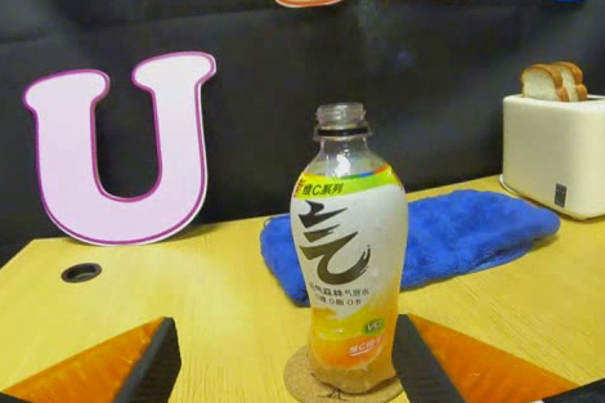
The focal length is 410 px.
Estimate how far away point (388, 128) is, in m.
0.595
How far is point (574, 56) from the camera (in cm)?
61.0
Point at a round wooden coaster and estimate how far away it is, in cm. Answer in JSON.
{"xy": [304, 386], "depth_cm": 22.0}
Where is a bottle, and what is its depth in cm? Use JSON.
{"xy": [350, 213], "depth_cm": 17.1}
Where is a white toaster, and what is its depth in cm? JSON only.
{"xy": [568, 138], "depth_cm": 39.8}
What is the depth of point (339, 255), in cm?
17.5
